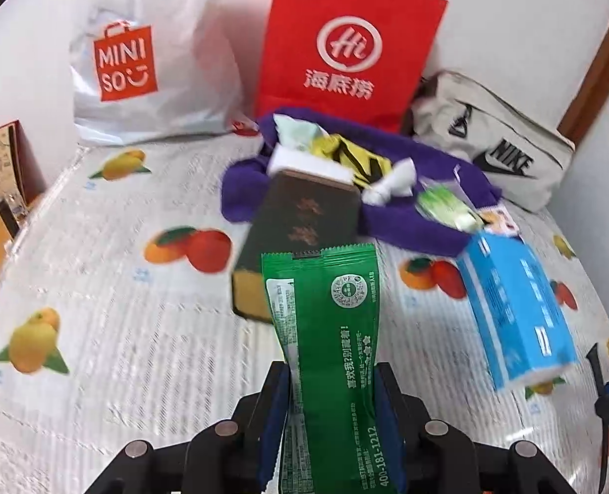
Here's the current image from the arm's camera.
* **extra camera distance the beige Nike bag located at (498, 147) compared to the white Miniso bag located at (136, 68) (mm):** 150
* **the surface at (356, 208) z distance from camera (mm):** 246
* **proximity winner the blue tissue pack located at (516, 306) vs the purple towel located at (414, 226):** blue tissue pack
